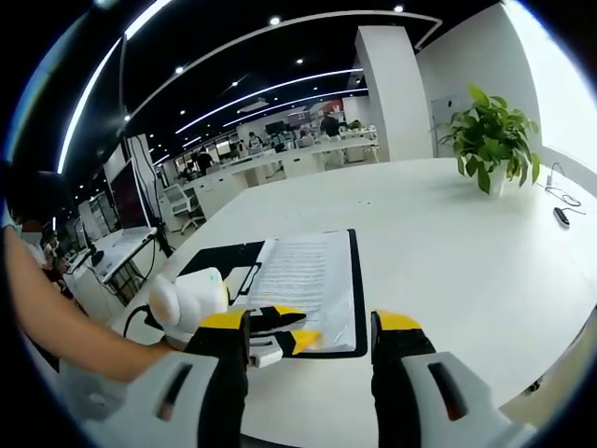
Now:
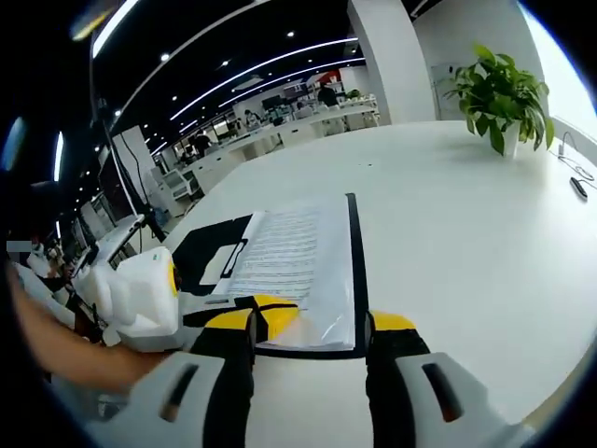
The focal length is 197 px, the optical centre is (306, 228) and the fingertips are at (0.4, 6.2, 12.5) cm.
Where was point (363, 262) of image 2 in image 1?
[362, 287]
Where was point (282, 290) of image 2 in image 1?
[296, 307]
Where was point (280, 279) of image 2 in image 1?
[294, 298]
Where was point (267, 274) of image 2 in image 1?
[282, 294]
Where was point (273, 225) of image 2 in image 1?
[285, 253]
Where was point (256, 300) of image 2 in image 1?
[276, 309]
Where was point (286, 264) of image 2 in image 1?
[299, 286]
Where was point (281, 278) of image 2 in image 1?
[295, 297]
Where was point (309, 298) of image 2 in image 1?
[320, 312]
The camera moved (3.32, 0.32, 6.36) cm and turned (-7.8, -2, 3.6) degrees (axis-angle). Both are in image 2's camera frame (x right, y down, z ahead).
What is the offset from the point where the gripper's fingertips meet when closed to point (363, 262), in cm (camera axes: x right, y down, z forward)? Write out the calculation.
In image 1: (362, 287)
Lens distortion: small
Without the rotation = (362, 287) rotated by (7.8, 2, -3.6) degrees = (370, 256)
Shift in x = 370 - 363 = 7 px, too small to triangulate
Estimated depth: about 24.9 cm
Right of the camera: about 7.5 cm
Down from the camera: about 4.5 cm
From the fingertips = (right, down, depth) - fingertips = (7.5, 4.5, 24.9) - (0.4, 6.2, 12.5) = (7.1, -1.7, 12.4) cm
Is that point where the fingertips would close? no
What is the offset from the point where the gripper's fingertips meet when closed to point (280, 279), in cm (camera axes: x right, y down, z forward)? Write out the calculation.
In image 1: (294, 298)
Lens distortion: small
Without the rotation = (294, 298) rotated by (7.8, 2, -3.6) degrees = (305, 269)
Shift in x = 305 - 280 = 25 px
Pixels from centre = 305 - 306 = -1 px
Depth = (focal length * move right - pixels from centre * move ahead) / shift = (197 * 3.32 - (-1) * 6.36) / 25 = (654.04 - (-6.36)) / 25 = 660.4 / 25 = 26.4 cm
Right of the camera: about -3.6 cm
Down from the camera: about 7.1 cm
From the fingertips = (right, down, depth) - fingertips = (-3.6, 7.1, 26.4) - (0.4, 6.2, 12.5) = (-4.0, 0.9, 13.9) cm
Is that point where the fingertips would close? no
